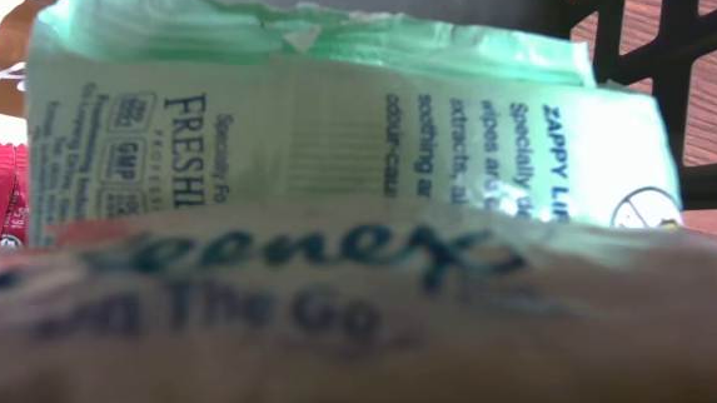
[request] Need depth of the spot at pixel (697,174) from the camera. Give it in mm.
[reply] 93 millimetres
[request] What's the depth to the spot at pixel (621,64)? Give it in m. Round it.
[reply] 0.12 metres
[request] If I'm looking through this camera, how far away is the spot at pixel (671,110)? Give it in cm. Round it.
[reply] 10 centimetres
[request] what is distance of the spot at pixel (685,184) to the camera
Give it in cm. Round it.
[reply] 9 centimetres
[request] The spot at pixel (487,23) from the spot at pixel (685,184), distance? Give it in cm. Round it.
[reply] 9 centimetres
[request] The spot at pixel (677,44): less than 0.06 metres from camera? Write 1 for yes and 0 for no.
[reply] 0
